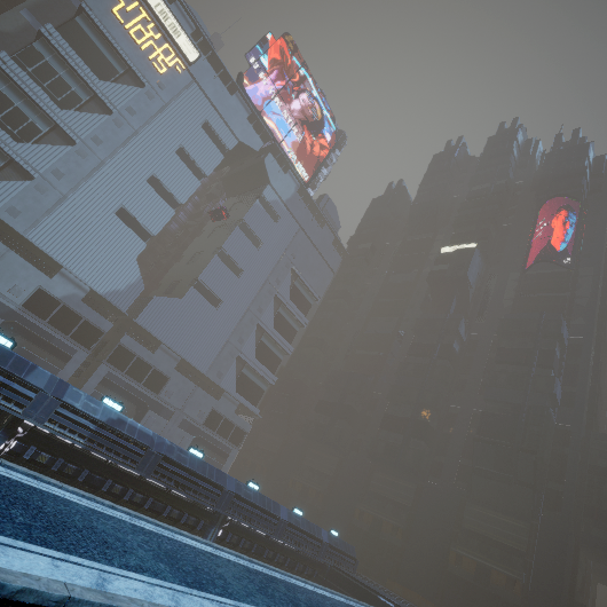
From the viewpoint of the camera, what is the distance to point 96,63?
42591 millimetres

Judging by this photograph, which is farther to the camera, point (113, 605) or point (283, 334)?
point (283, 334)

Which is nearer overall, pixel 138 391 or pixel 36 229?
pixel 36 229

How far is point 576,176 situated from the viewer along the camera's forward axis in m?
58.8

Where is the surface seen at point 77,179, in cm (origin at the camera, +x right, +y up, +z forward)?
(-2438, 1329, 4007)

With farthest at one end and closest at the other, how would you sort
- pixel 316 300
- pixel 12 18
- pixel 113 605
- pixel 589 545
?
pixel 316 300 → pixel 12 18 → pixel 589 545 → pixel 113 605

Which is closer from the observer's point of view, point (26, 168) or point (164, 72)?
point (26, 168)

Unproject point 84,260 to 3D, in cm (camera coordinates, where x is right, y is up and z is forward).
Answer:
(-2399, 462, 4017)

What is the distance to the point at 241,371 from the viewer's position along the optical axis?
55.2 m

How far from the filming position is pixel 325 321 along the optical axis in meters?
70.0

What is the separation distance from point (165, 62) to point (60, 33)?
1139 centimetres

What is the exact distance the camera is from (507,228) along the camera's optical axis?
65.1 m

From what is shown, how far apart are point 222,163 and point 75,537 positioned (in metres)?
64.8

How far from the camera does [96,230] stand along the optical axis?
41.2 m

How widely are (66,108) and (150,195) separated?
37.4 feet

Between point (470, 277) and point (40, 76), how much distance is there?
5795 cm

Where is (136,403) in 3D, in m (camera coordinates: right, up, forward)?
(-20.21, -12.20, 43.58)

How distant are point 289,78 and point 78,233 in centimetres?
4387

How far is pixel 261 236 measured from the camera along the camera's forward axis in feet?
191

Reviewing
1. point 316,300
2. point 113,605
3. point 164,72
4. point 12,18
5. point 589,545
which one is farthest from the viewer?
point 316,300

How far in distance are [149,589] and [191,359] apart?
4621 centimetres

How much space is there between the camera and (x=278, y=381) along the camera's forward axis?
6555 cm

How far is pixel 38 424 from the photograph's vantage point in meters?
15.5
